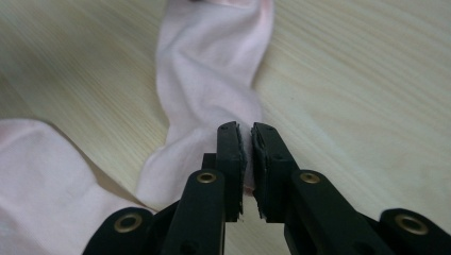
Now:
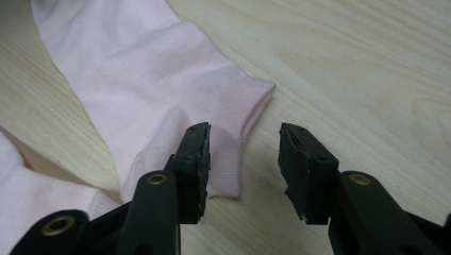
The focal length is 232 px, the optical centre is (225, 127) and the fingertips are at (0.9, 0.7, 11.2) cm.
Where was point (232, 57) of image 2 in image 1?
[270, 111]
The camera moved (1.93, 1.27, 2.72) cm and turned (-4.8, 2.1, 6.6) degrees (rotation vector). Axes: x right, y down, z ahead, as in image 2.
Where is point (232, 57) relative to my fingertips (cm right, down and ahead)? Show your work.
In image 1: (270, 111)
Lens distortion: small
With the camera's turn undone = (270, 111) rotated by (4.8, -2.1, -6.6) degrees = (258, 87)
Disparity in y = 87 - 57 = 30 px
Pixels from centre = 87 - 127 = -40 px
Depth = (focal length × move down - pixels from centre × move ahead) / disparity = (232 × 1.27 - (-40) × 2.72) / 30 = (294.64 - (-108.8)) / 30 = 403.44 / 30 = 13.4 cm
Right of the camera = (x - centre x) × depth / focal length = (232 - 225) × 13.4 / 232 = 0.4 cm
Down from the camera = (y - centre y) × depth / focal length = (57 - 127) × 13.4 / 232 = -4.0 cm
Offset = (right, down, depth) - fingertips = (0.4, -4.0, 13.4) - (0.9, 0.7, 11.2) = (-0.5, -4.7, 2.2) cm
Between the fingers? no
